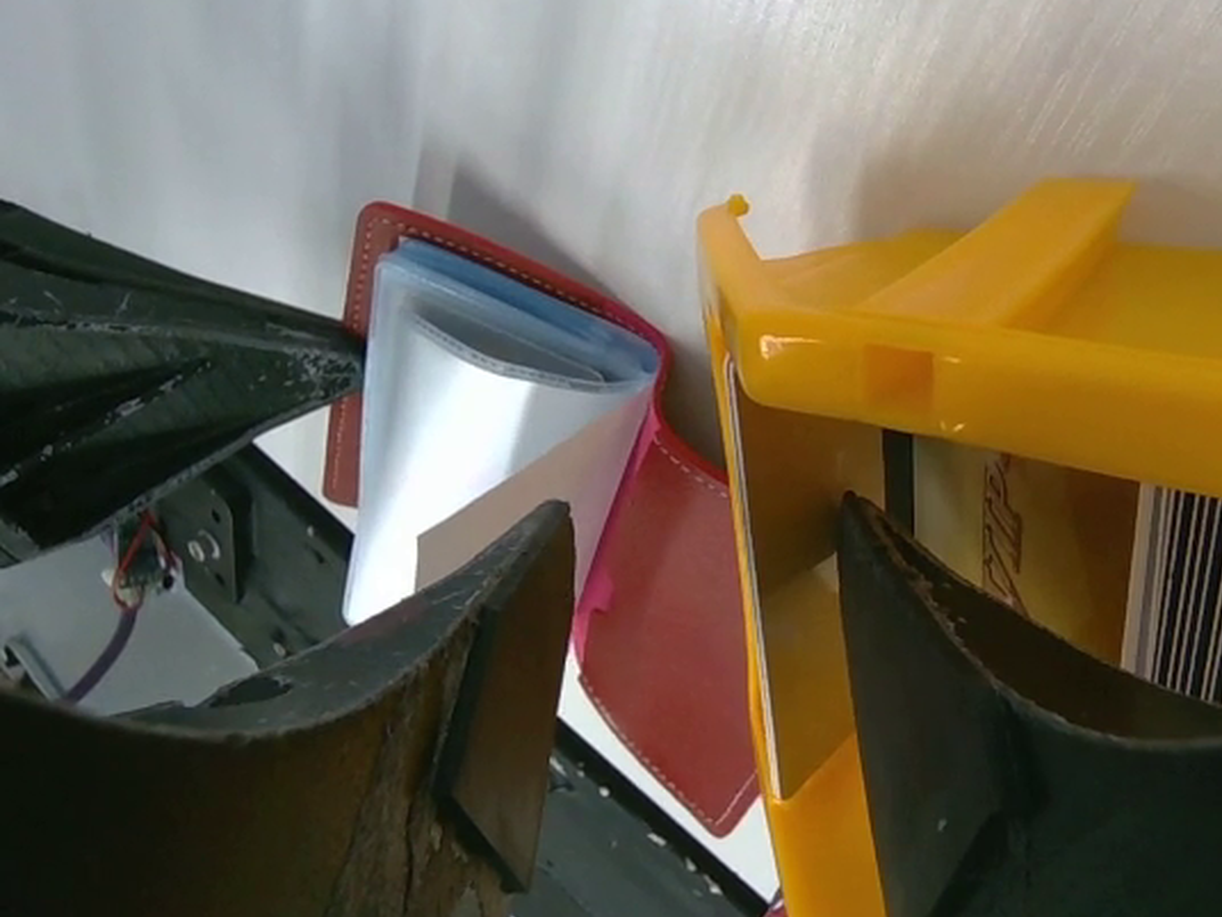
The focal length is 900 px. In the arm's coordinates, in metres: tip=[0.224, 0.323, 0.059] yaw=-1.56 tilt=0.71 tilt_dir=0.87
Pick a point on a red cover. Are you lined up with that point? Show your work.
Red cover: at (662, 628)
Going straight down, the gripper lands at: (830, 416)
Offset right in the picture ≈ -0.041 m
Offset up in the picture ≈ -0.070 m
Picture right, in the arm's axes = (cos(yaw), sin(yaw)) = (cos(-1.56), sin(-1.56)) = (0.011, -1.000)
Picture up, in the arm's axes = (-sin(yaw), cos(yaw)) = (1.000, 0.011)
Move = offset right × picture right + offset up × picture up = -0.041 × (0.011, -1.000) + (-0.070) × (1.000, 0.011) = (-0.070, 0.040) m
Goal = tip + move = (0.224, 0.323) + (-0.070, 0.040) = (0.154, 0.363) m
Length of the move = √((-0.070)² + 0.040²) = 0.081 m
Lined up (within 0.02 m)? 0.081 ≥ 0.02, so no
